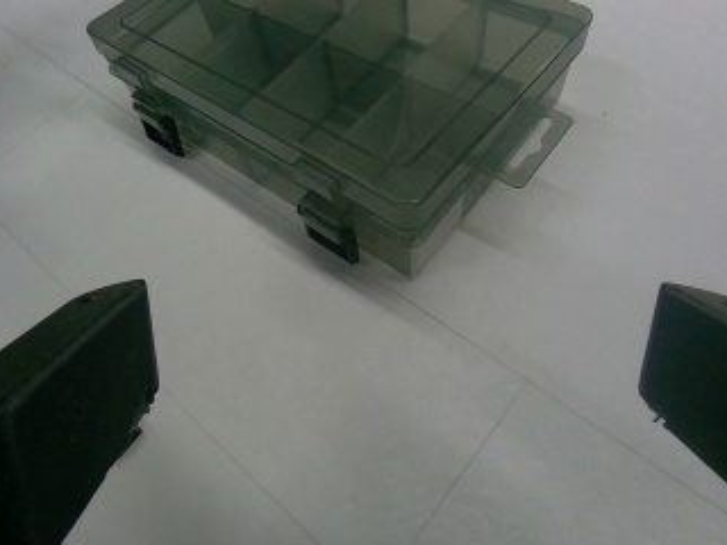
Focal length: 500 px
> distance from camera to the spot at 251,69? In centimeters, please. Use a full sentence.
Seen from the camera, the spot at 251,69 lies at a depth of 26.6 cm.
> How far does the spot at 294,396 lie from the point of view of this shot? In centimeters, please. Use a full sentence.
In this image, the depth of the spot at 294,396 is roughly 19.7 cm.
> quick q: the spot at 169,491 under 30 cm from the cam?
Yes.
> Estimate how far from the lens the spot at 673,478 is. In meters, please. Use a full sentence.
From where the picture was taken, the spot at 673,478 is about 0.169 m away.
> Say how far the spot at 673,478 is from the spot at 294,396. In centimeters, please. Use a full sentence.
Measured point to point, the spot at 673,478 and the spot at 294,396 are 13.7 cm apart.
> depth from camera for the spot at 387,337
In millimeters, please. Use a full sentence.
The spot at 387,337 is at a depth of 204 mm.
